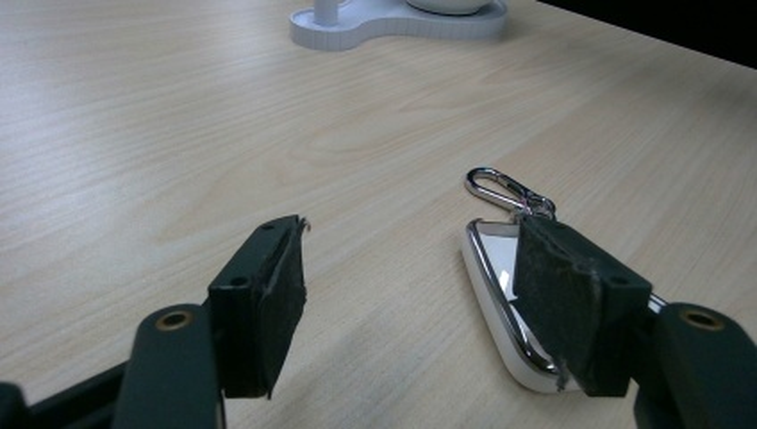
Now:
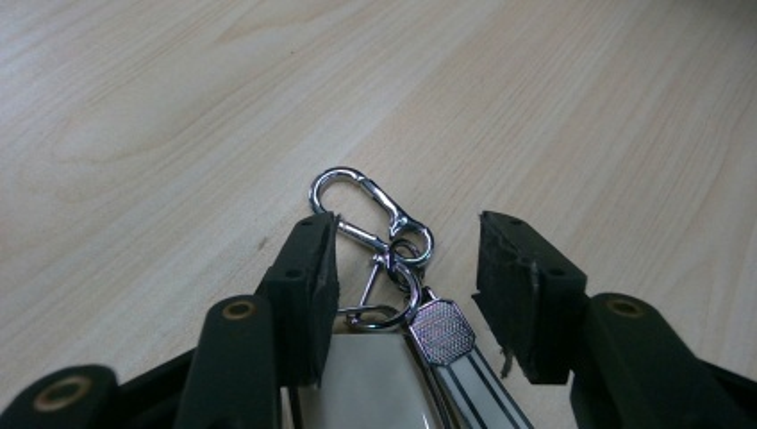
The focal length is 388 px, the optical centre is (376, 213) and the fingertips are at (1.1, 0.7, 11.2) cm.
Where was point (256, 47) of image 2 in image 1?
[421, 115]
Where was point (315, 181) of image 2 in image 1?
[469, 172]
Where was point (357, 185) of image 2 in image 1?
[496, 179]
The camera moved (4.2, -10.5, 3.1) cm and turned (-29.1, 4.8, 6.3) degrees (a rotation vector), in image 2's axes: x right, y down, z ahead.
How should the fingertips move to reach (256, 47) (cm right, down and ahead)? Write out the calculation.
In image 1: (421, 115)
Lens distortion: small
Without the rotation = (421, 115) rotated by (29.1, -4.8, -6.3) degrees = (369, -155)
Shift in y = -155 - 47 = -202 px
Pixels from centre = -155 - 213 = -368 px
Depth = (focal length * move down - pixels from centre * move ahead) / shift = (388 * (-10.5) - (-368) * 3.1) / (-202) = (-4074 - (-1140.8)) / (-202) = -2933.2 / (-202) = 14.5 cm
Right of the camera = (x - centre x) * depth / focal length = (256 - 376) * 14.5 / 388 = -4.5 cm
Down from the camera = (y - centre y) * depth / focal length = (47 - 213) * 14.5 / 388 = -6.2 cm
From the fingertips = (right, down, depth) - fingertips = (-4.5, -6.2, 14.5) - (1.1, 0.7, 11.2) = (-5.6, -6.9, 3.3) cm
Between the fingers? no
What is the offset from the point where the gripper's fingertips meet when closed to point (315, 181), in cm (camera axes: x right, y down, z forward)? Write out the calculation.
In image 1: (469, 172)
Lens distortion: small
Without the rotation = (469, 172) rotated by (29.1, -4.8, -6.3) degrees = (433, -68)
Shift in y = -68 - 181 = -249 px
Pixels from centre = -68 - 213 = -281 px
Depth = (focal length * move down - pixels from centre * move ahead) / shift = (388 * (-10.5) - (-281) * 3.1) / (-249) = (-4074 - (-871.1)) / (-249) = -3202.9 / (-249) = 12.9 cm
Right of the camera = (x - centre x) * depth / focal length = (315 - 376) * 12.9 / 388 = -2.0 cm
Down from the camera = (y - centre y) * depth / focal length = (181 - 213) * 12.9 / 388 = -1.1 cm
From the fingertips = (right, down, depth) - fingertips = (-2.0, -1.1, 12.9) - (1.1, 0.7, 11.2) = (-3.1, -1.8, 1.7) cm
Between the fingers? no
